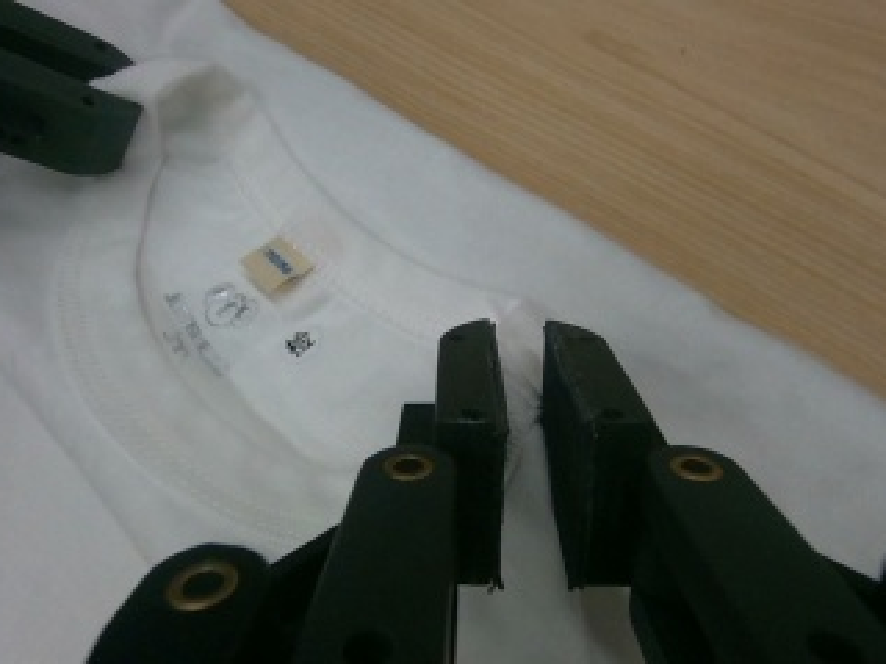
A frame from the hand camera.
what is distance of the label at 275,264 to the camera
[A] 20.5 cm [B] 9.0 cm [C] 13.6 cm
[C]
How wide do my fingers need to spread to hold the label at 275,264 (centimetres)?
1.2 cm
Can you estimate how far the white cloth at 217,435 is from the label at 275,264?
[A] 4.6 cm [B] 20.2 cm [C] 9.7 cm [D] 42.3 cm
[A]
